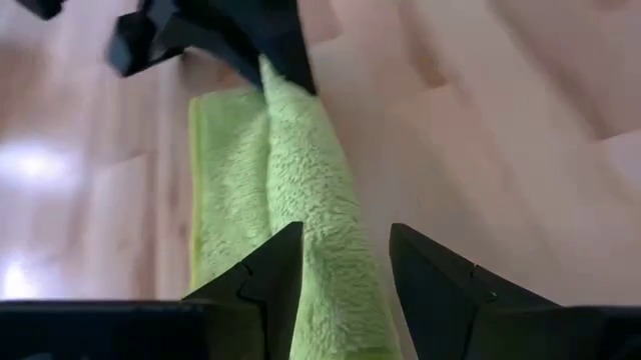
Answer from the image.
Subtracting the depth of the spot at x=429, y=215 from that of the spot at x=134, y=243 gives 25 mm.
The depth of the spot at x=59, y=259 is 175 mm.
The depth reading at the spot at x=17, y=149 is 219 mm.
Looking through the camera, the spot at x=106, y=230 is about 176 mm away.
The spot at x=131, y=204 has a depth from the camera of 180 mm.
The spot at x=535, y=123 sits 151 mm from the camera.
